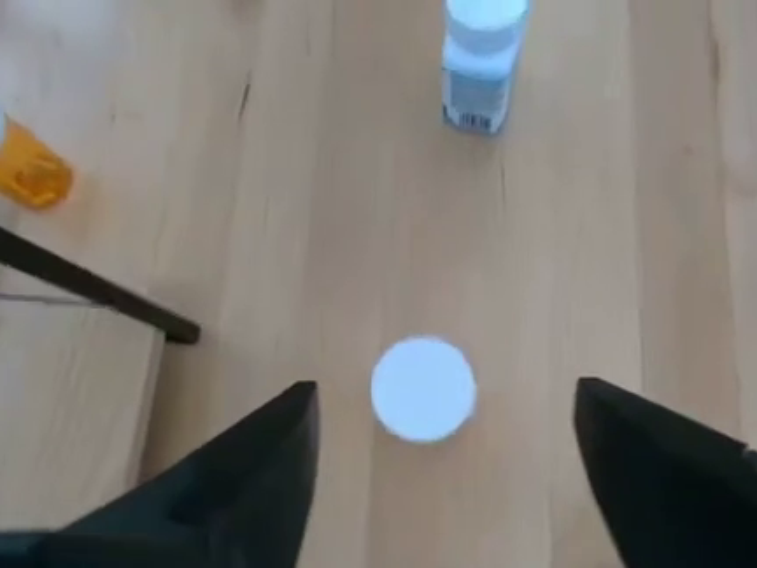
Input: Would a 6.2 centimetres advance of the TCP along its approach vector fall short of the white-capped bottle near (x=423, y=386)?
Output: yep
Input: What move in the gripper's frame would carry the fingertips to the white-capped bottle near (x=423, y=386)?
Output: left 0.1 centimetres; down 5.8 centimetres; forward 12.1 centimetres
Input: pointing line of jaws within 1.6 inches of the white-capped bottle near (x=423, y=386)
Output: nope
